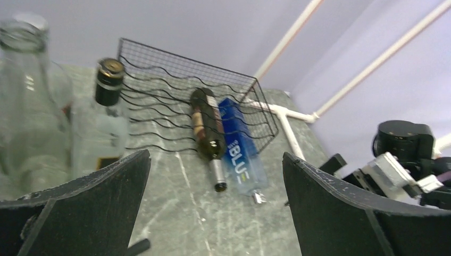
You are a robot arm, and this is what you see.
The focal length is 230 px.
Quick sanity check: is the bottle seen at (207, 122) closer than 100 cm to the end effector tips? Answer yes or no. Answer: yes
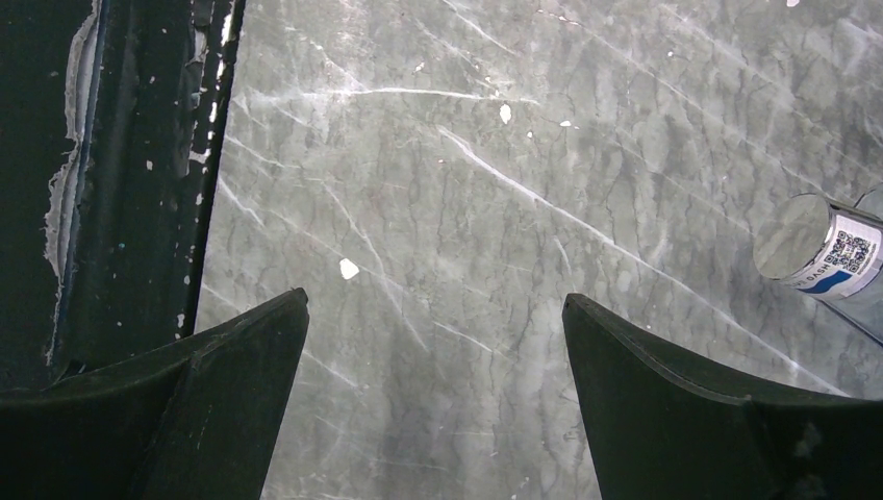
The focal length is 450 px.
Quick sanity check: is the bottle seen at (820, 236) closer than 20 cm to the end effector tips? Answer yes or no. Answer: yes
